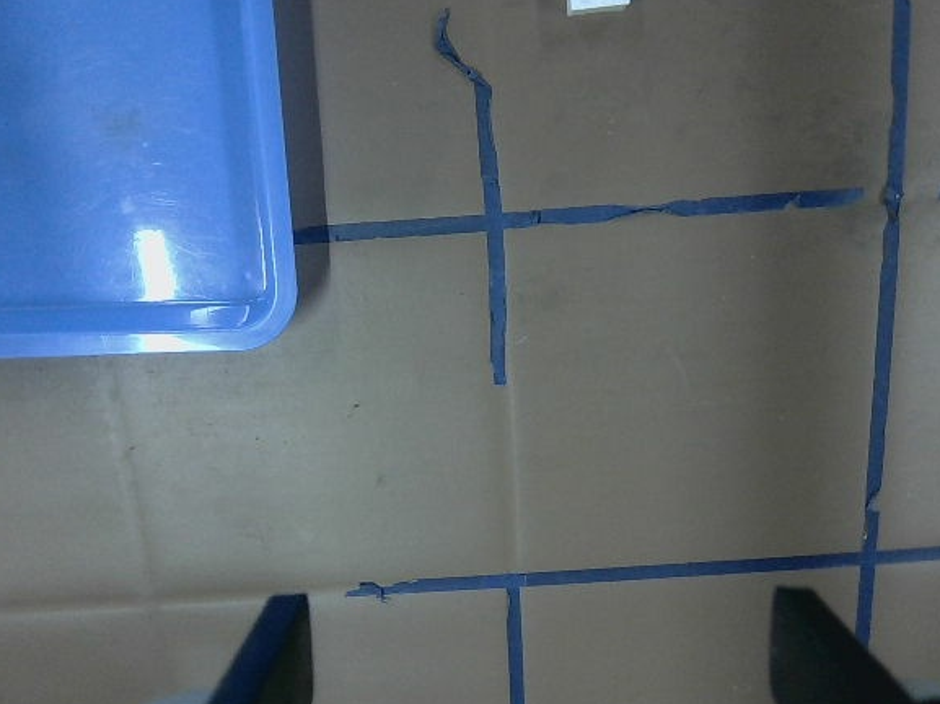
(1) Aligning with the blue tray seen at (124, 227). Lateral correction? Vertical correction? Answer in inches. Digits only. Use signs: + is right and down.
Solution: (-8.9, -3.5)
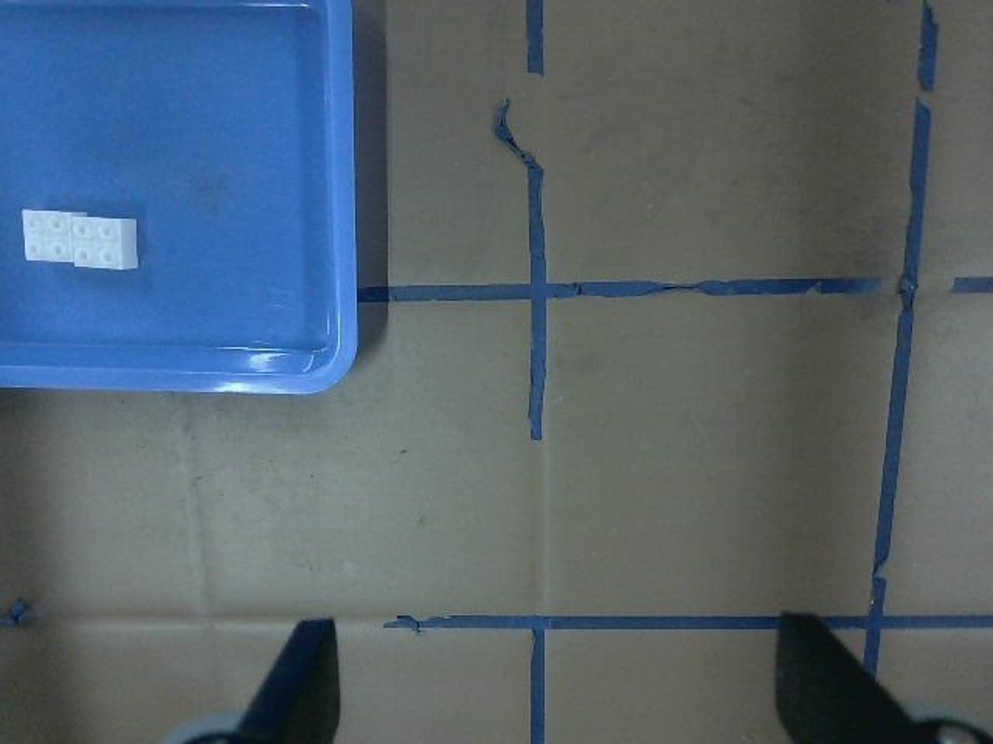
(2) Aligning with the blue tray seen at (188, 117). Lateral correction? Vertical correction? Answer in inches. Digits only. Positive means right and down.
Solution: (-8.3, -7.3)
